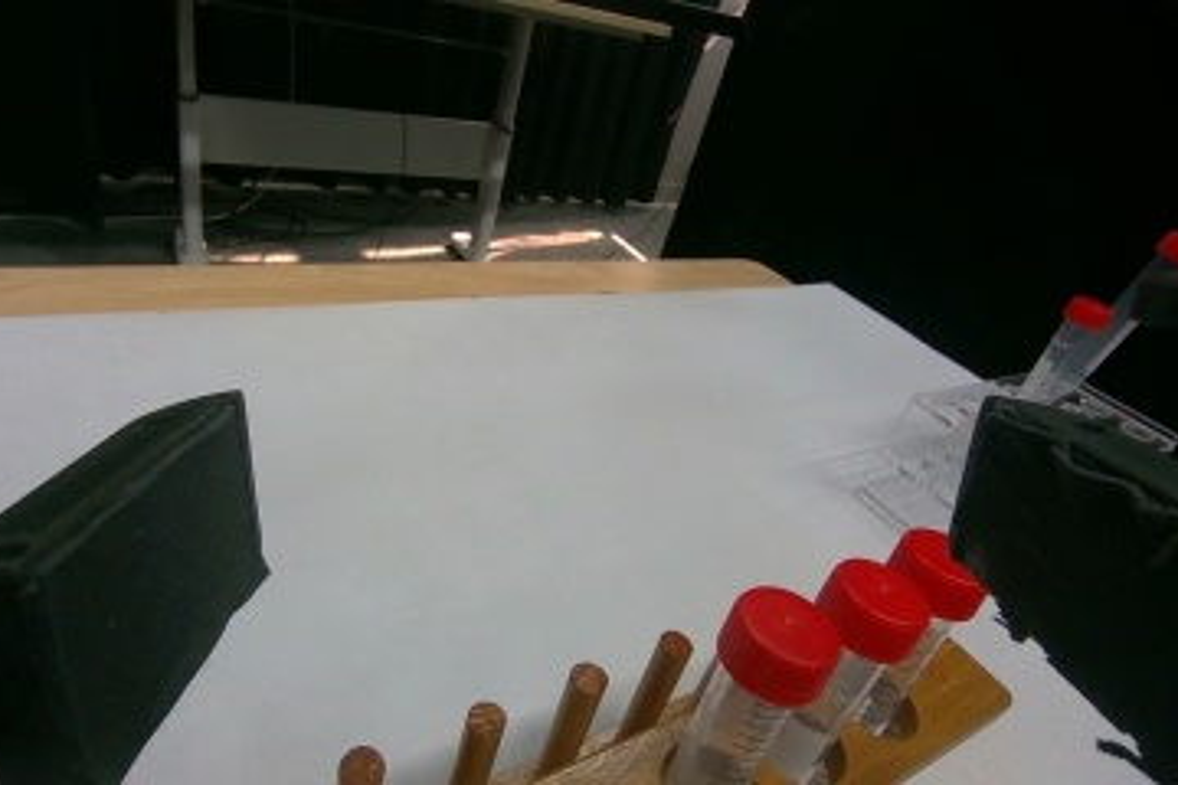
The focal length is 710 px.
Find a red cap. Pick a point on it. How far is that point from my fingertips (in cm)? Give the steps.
Where the fingertips would meet: at (602, 435), depth ≈ 11.2 cm
Red cap: at (780, 642), depth ≈ 13.0 cm
Forward = object depth - fingertip depth = 13.0 - 11.2 = 1.8 cm
Right of the fingertips ≈ 3.5 cm
Down from the fingertips ≈ 3.9 cm
Straight-line distance = √(forward² + right² + down²) = √(1.8² + 3.5² + 3.9²) = 5.5 cm
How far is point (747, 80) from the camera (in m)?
1.496
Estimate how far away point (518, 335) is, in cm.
48.0
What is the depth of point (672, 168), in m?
2.817
